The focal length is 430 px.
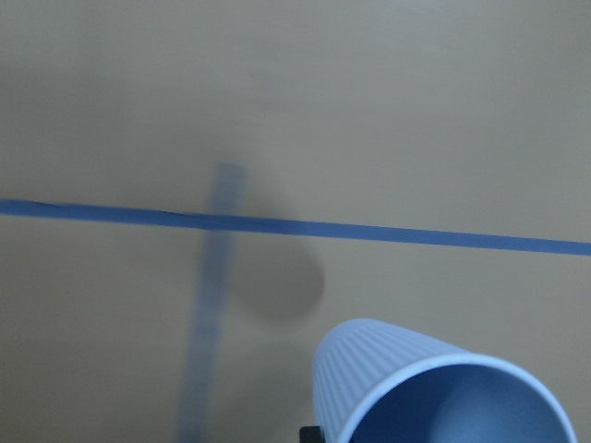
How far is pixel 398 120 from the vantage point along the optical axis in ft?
0.956

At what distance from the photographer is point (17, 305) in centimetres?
25.8

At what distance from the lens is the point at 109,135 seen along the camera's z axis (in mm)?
260

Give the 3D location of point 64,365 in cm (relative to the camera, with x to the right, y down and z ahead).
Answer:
(-14.3, 8.7, 26.5)

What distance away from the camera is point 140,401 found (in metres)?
0.276

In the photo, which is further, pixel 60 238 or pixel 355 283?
pixel 355 283

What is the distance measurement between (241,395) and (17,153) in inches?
8.05

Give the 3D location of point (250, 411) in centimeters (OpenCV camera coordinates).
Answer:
(-3.0, 12.6, 28.9)

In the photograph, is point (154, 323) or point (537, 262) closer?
point (154, 323)

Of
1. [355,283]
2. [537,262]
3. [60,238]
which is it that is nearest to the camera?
[60,238]

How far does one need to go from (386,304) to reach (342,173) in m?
0.096

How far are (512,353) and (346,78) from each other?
23.6 cm

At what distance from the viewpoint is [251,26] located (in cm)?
27.0

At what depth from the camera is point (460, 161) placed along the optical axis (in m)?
0.302

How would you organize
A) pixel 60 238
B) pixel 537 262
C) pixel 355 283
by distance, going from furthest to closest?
pixel 537 262 > pixel 355 283 > pixel 60 238

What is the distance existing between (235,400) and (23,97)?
0.749ft

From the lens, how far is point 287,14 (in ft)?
0.896

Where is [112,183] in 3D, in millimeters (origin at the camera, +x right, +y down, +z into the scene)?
(-112, -25, 262)

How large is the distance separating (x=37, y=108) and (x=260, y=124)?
0.432 ft

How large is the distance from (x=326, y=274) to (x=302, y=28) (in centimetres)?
16.2

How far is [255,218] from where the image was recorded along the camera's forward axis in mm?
280

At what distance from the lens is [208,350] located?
0.281 meters

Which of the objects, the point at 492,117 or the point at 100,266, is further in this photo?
the point at 492,117
